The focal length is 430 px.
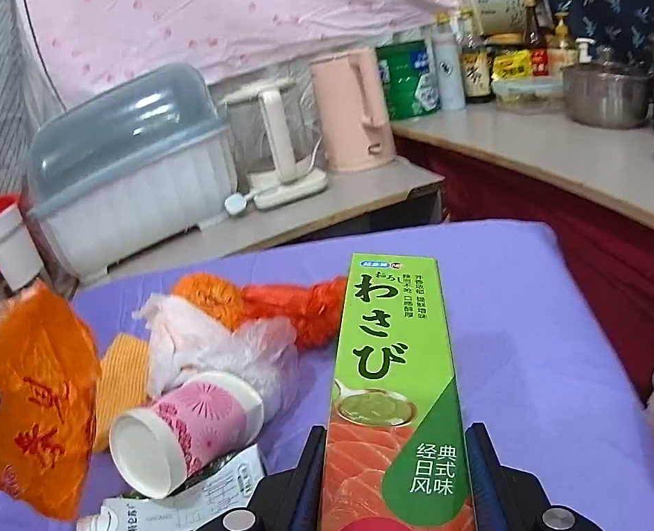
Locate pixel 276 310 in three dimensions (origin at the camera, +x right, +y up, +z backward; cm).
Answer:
(-3.7, -3.2, -31.1)

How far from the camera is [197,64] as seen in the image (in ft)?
2.694

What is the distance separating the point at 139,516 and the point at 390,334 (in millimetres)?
184

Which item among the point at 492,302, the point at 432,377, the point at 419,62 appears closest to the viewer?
the point at 432,377

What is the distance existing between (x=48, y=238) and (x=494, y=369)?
0.734 meters

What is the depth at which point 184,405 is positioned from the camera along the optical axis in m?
0.224

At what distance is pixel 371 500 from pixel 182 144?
2.242 feet

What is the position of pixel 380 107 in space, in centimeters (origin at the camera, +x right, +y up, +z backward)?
(8.8, 29.2, -75.3)

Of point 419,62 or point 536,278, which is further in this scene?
point 419,62

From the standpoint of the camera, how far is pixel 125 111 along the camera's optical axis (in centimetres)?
67.9

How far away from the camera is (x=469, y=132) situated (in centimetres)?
73.0

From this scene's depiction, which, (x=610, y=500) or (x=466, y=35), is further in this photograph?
(x=466, y=35)

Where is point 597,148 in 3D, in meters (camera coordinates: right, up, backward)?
(0.401, 0.198, -0.550)

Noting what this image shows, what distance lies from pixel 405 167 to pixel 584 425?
2.146 feet

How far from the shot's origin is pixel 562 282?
0.348 metres

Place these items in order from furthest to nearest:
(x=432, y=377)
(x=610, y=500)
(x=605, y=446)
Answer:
(x=605, y=446), (x=610, y=500), (x=432, y=377)

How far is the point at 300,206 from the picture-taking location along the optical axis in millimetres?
741

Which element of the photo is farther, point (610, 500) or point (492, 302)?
point (492, 302)

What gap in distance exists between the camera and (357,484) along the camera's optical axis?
0.095 meters

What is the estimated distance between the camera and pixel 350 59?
730 mm

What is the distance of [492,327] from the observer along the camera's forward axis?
0.320m

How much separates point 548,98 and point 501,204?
0.303m

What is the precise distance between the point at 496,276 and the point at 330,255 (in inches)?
7.32
